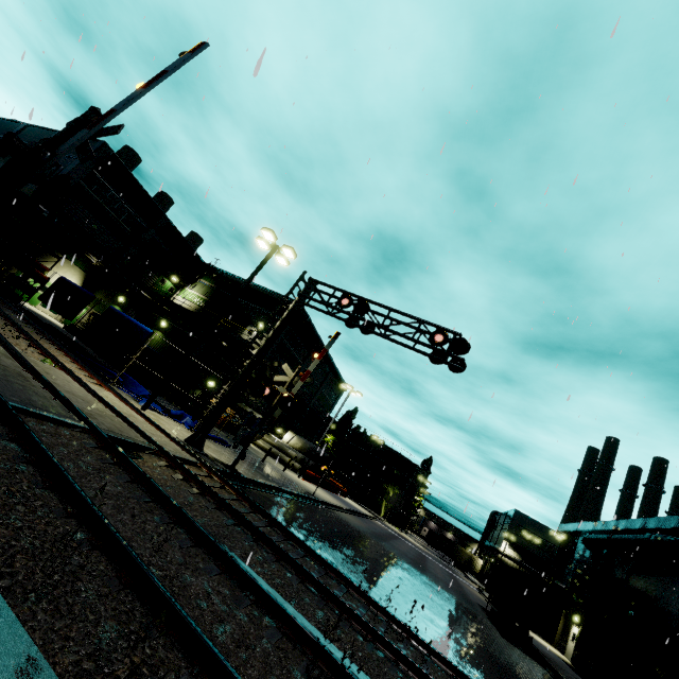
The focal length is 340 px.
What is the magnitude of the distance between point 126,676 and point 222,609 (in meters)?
2.16

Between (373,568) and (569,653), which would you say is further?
(569,653)

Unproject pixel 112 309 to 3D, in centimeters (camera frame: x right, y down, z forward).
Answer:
(-1252, -167, 1877)

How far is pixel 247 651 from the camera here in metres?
4.21

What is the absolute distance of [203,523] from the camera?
7.53 meters

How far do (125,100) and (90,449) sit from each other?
6.79m

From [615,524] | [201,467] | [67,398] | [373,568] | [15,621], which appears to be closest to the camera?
[15,621]

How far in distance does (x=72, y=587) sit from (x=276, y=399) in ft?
38.0

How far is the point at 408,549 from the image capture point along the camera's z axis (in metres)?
37.3

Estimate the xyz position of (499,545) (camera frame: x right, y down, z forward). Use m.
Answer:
(31.72, 40.99, 67.44)

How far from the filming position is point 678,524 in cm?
1959

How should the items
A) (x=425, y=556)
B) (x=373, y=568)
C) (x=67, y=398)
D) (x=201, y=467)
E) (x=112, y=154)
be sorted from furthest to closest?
(x=425, y=556) > (x=112, y=154) > (x=373, y=568) > (x=201, y=467) > (x=67, y=398)

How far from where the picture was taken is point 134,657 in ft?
10.4

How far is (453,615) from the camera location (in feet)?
52.1

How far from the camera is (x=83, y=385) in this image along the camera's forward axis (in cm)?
1149

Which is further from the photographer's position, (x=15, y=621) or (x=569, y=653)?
(x=569, y=653)

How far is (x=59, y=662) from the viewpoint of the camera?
110 inches

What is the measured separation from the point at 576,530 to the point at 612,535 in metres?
9.87

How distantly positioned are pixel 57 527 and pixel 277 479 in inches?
706

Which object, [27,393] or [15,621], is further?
[27,393]

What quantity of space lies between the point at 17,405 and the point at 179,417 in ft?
42.8

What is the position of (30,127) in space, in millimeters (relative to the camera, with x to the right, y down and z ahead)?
(-33705, -23067, 37000)

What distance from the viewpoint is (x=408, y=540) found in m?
53.6
